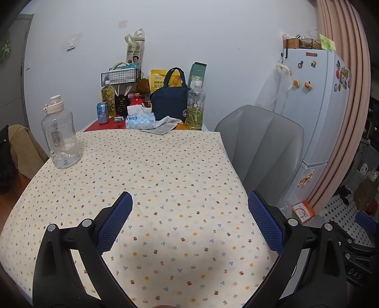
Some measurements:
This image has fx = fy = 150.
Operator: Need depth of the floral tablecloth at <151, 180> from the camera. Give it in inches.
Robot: Depth: 14.4in.
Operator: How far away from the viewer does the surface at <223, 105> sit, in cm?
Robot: Looks like 110.2cm.
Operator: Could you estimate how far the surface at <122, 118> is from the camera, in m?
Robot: Close to 0.756m.
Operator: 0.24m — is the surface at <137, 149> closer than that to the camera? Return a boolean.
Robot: False
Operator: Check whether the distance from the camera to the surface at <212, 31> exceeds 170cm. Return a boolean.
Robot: False
